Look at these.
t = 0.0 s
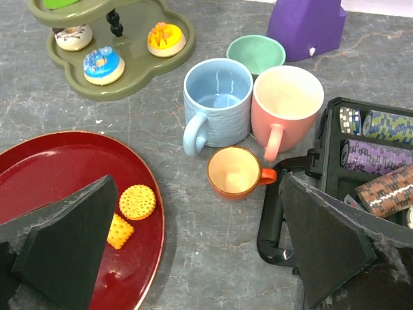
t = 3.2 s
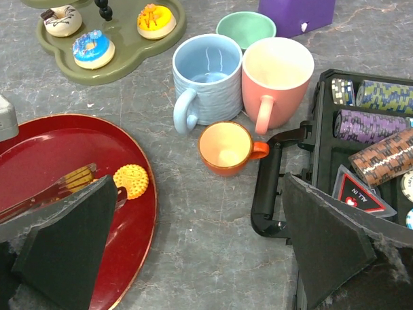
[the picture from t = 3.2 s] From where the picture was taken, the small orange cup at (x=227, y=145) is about 350 mm away.
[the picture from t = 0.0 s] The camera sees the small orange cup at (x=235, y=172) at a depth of 354 mm.
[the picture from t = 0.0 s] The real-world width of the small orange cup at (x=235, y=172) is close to 65 mm.
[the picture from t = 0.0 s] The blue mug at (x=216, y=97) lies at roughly 447 mm from the camera.
